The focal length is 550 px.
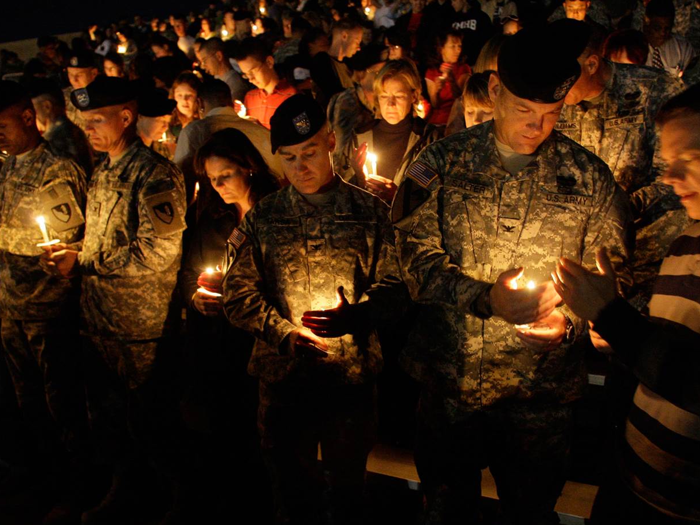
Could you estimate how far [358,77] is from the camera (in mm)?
5674

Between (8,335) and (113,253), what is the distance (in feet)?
3.88

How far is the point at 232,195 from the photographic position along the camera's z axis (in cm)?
321

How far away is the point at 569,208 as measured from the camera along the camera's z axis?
7.24 feet

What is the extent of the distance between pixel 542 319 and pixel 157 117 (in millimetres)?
3458

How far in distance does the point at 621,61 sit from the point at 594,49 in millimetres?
1522

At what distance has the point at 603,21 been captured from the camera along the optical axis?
26.5 ft

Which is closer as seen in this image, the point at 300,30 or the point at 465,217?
the point at 465,217

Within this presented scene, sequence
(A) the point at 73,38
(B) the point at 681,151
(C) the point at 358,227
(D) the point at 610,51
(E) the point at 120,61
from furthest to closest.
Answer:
(A) the point at 73,38, (E) the point at 120,61, (D) the point at 610,51, (C) the point at 358,227, (B) the point at 681,151

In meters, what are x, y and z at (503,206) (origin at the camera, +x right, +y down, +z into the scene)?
(0.63, -0.23, 2.25)

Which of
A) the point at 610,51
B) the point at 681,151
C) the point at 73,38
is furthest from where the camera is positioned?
the point at 73,38

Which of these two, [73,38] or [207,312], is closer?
[207,312]

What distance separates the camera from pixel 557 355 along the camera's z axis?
232cm

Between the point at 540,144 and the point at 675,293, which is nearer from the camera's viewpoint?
the point at 675,293

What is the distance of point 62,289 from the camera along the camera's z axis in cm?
369

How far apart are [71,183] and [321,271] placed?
6.79 ft

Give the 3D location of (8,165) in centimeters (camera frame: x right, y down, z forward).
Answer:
(-236, -67, 382)

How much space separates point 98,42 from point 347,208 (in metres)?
18.9

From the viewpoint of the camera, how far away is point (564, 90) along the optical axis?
2.07 metres

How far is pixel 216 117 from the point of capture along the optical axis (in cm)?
447

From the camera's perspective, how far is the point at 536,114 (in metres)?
2.12

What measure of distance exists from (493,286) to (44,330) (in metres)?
3.09

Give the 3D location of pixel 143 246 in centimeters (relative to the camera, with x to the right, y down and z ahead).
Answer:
(-121, -9, 321)
